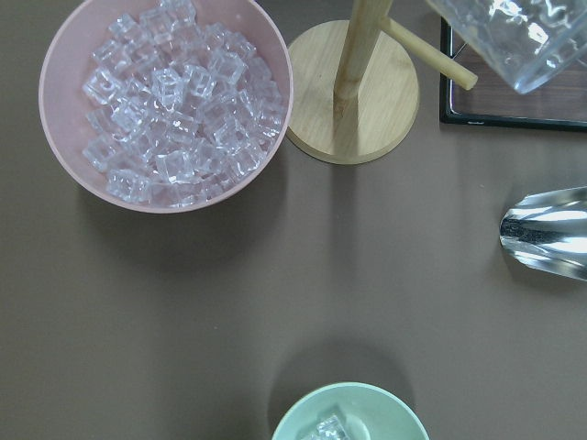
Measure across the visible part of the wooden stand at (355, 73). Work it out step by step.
Real span ≈ 14.4 cm
Endpoints: (318, 26), (405, 136)
Apparent span = √((405 - 318)² + (136 - 26)²) = 140 px
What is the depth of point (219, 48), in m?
0.373
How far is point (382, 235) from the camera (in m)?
0.416
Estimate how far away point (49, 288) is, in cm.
39.8
